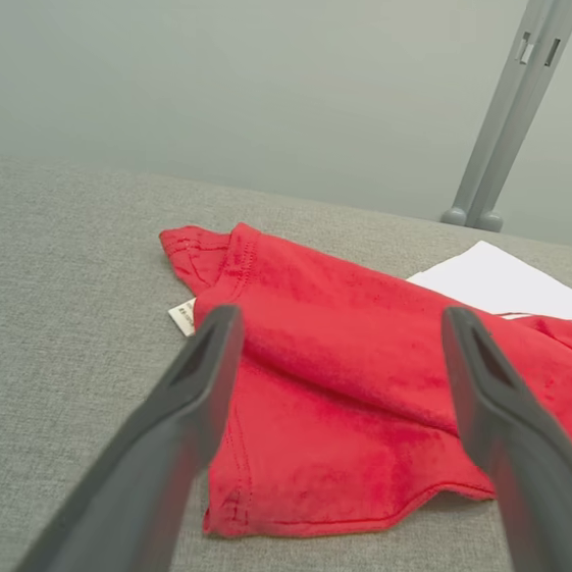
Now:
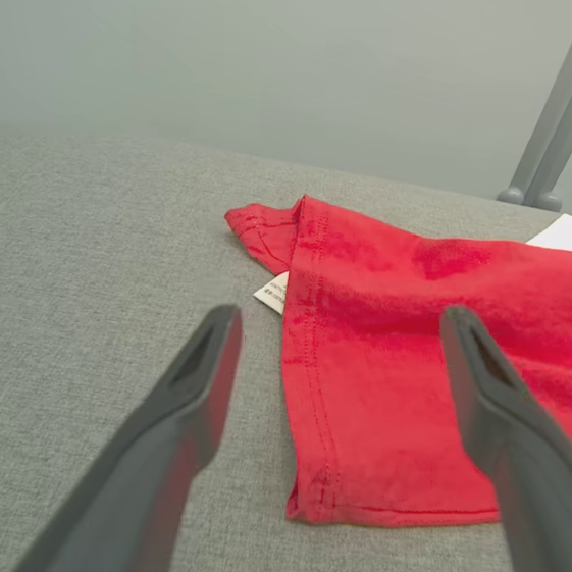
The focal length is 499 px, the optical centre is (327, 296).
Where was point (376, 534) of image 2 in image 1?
[297, 548]
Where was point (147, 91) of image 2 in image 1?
[91, 117]
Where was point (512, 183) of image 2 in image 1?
[454, 203]
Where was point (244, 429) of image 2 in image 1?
hidden
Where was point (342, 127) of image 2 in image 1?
[287, 152]
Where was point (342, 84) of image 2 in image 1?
[286, 110]
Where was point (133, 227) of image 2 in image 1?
[66, 256]
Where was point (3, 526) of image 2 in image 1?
out of view
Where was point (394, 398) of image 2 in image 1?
[318, 415]
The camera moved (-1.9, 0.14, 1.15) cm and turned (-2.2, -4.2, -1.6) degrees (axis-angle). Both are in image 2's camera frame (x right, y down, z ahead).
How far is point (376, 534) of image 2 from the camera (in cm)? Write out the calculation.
In image 1: (297, 548)
Lens distortion: small
With the camera's turn undone = (297, 548) rotated by (2.2, 4.2, 1.6) degrees = (327, 523)
Shift in x = 327 − 376 = -49 px
Pixels from centre = 327 − 327 = 0 px
Depth = (focal length × move right − pixels from centre × move ahead) ÷ shift = (499 × (-1.9) − 0 × 1.15) ÷ (-49) = (-948.1 − 0) ÷ (-49) = -948.1 ÷ (-49) = 19.3 cm
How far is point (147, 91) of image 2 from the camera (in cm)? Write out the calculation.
In image 1: (91, 117)
Lens distortion: small
With the camera's turn undone = (91, 117) rotated by (2.2, 4.2, 1.6) degrees = (136, 95)
Shift in x = 136 − 147 = -11 px
Pixels from centre = 136 − 327 = -191 px
Depth = (focal length × move right − pixels from centre × move ahead) ÷ shift = (499 × (-1.9) − (-191) × 1.15) ÷ (-11) = (-948.1 − (-219.65)) ÷ (-11) = -728.45 ÷ (-11) = 66.2 cm
